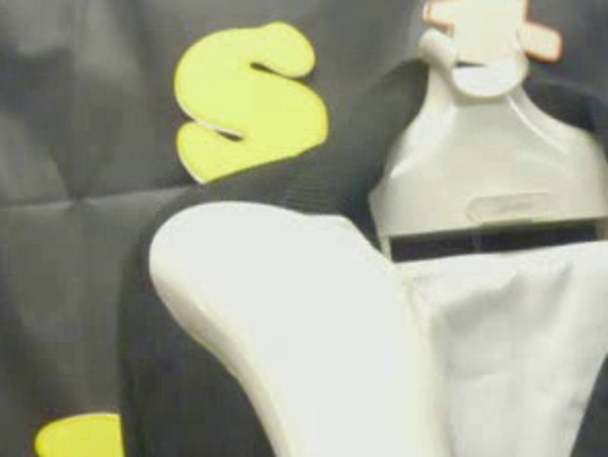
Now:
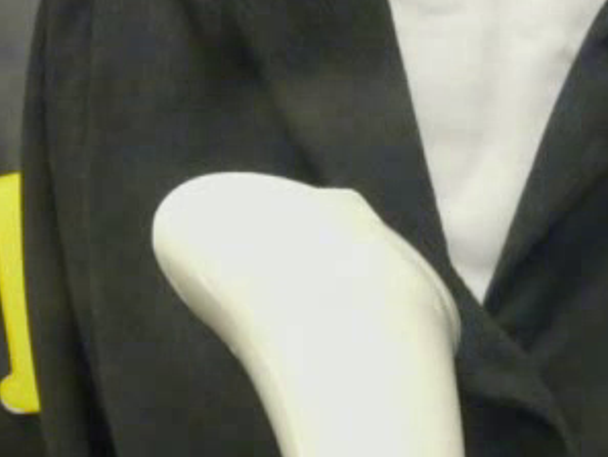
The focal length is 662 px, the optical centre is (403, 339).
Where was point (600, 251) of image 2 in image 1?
out of view
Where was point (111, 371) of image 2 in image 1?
out of view
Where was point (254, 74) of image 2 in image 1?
out of view
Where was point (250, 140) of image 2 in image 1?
out of view
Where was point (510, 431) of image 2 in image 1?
out of view
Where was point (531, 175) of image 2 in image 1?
out of view
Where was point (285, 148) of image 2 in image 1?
out of view
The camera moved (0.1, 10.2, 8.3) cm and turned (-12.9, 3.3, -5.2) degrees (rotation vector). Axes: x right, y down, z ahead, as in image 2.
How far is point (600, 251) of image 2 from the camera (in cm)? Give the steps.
Same point in image 1: out of view, so can't triangulate
Estimated depth ≈ 25.0 cm
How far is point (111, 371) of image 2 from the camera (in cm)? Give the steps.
Same point in image 1: out of view, so can't triangulate
Estimated depth ≈ 23.9 cm
